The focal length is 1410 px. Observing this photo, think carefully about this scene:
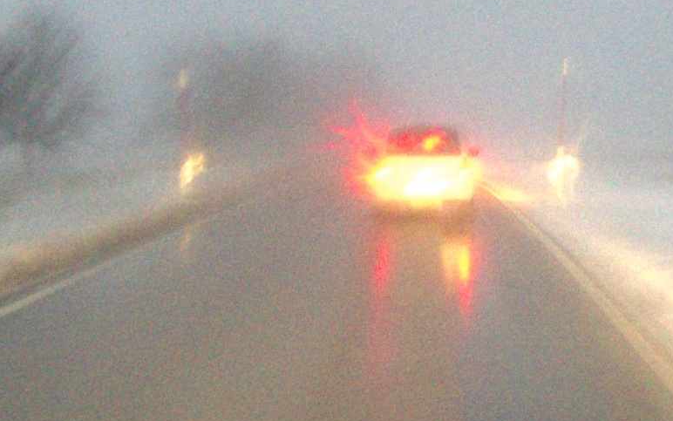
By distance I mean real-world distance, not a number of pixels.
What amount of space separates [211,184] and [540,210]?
6.24m

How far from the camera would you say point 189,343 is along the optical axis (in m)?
9.58

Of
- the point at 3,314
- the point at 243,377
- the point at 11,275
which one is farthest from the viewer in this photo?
the point at 11,275

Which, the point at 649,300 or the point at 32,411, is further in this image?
the point at 649,300

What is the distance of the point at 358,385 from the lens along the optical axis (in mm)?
8085

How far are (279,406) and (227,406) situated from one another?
1.06ft

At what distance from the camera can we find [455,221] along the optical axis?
21611 mm

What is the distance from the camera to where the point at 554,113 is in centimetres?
2534

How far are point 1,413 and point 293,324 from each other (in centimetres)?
322

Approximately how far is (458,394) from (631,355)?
172 centimetres

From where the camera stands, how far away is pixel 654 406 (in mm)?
7373

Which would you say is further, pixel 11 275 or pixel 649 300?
pixel 11 275

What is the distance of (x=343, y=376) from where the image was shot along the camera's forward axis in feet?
27.2

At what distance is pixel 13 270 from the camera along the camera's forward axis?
1343 cm

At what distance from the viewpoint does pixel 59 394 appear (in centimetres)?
791

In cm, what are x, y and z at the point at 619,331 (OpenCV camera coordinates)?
(201, 83, 996)

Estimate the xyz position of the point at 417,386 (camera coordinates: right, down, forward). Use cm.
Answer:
(45, 94, 797)

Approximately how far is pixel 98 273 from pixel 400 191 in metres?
8.43

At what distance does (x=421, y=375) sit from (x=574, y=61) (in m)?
17.8

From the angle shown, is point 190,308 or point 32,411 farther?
point 190,308

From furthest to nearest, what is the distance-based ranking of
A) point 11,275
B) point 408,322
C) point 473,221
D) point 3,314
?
point 473,221 → point 11,275 → point 3,314 → point 408,322

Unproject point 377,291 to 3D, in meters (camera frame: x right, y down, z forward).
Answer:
(0.36, 0.67, 12.38)

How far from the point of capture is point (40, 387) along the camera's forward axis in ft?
26.8
